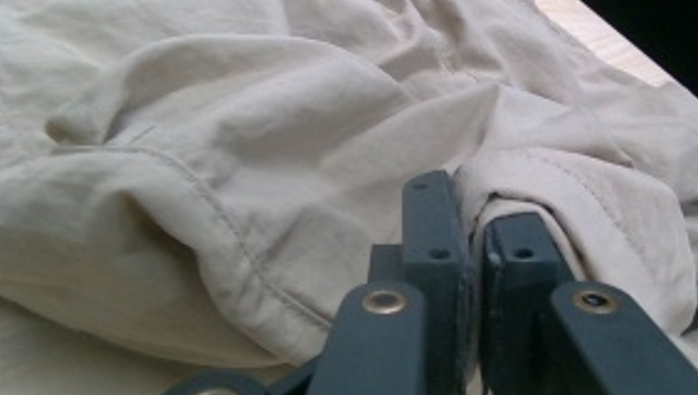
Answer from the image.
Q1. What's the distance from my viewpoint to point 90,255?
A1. 0.106 m

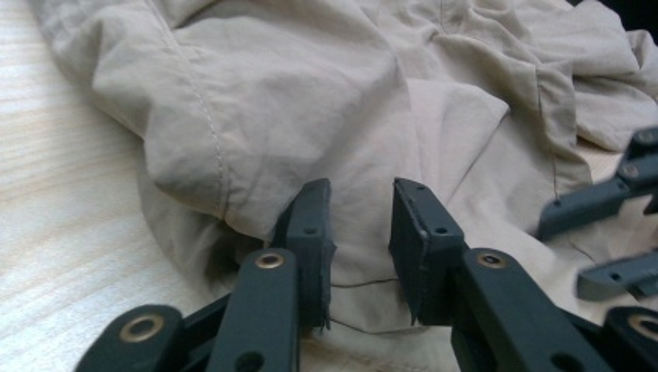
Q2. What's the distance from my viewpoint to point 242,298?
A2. 0.060 m

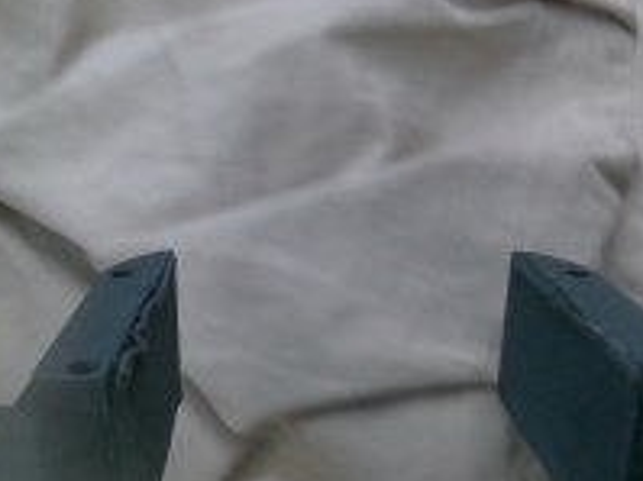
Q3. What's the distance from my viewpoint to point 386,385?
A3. 0.129 m

